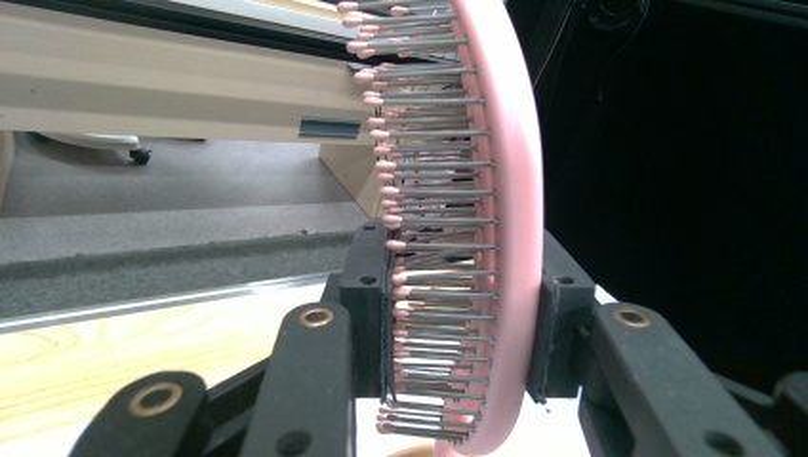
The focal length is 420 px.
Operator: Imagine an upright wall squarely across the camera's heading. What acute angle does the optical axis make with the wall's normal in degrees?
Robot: 27
